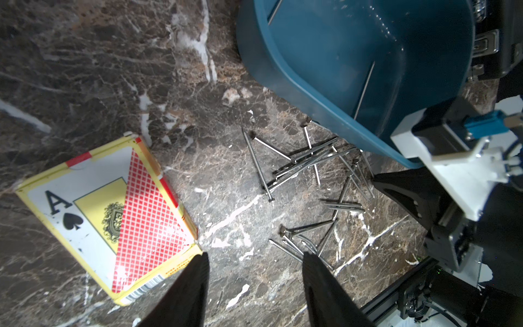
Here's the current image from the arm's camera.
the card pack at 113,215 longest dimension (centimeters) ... 10.2
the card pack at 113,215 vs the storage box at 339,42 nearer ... card pack
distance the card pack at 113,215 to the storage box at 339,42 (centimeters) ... 25.3
